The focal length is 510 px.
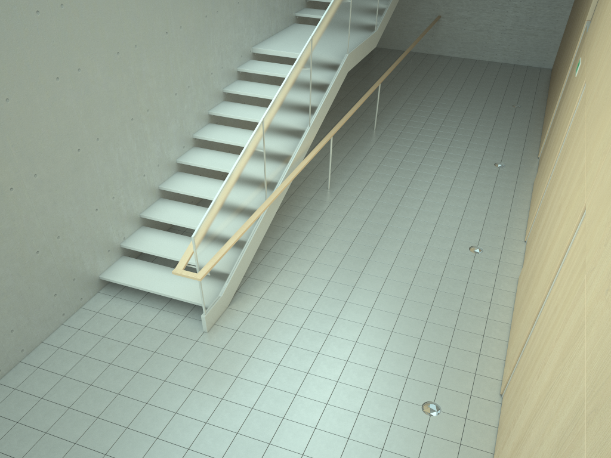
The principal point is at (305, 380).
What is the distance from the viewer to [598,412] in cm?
205

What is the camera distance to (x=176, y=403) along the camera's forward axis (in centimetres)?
489

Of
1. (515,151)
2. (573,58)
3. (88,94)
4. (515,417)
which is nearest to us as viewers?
(515,417)

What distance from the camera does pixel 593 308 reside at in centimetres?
257

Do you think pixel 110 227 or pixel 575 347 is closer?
pixel 575 347

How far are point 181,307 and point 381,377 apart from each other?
248 cm

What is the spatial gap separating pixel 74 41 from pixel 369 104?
7.47 m

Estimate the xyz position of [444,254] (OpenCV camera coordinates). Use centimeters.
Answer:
(186, -170, 681)

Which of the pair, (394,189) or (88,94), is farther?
(394,189)

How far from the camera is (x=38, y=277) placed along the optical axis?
17.0ft

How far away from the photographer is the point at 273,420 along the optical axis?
4.77 meters

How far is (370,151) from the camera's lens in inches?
358

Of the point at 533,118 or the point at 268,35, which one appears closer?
the point at 268,35

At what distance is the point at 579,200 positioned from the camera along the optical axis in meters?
3.81

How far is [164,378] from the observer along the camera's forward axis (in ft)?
16.8

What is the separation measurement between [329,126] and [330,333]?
6.12 m

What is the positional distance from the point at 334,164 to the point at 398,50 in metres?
7.62

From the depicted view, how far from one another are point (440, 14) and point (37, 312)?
13.1 meters

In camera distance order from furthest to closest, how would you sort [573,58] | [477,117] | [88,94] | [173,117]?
[477,117] → [573,58] → [173,117] → [88,94]

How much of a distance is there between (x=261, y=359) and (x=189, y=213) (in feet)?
8.03

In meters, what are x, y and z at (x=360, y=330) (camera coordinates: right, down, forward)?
(0.61, -0.56, 5.69)

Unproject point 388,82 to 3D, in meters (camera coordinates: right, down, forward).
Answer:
(1.94, -6.96, 11.83)

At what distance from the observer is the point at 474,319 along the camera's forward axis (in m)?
5.87
